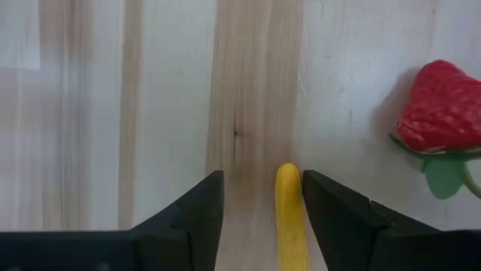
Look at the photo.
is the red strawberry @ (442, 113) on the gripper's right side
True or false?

true

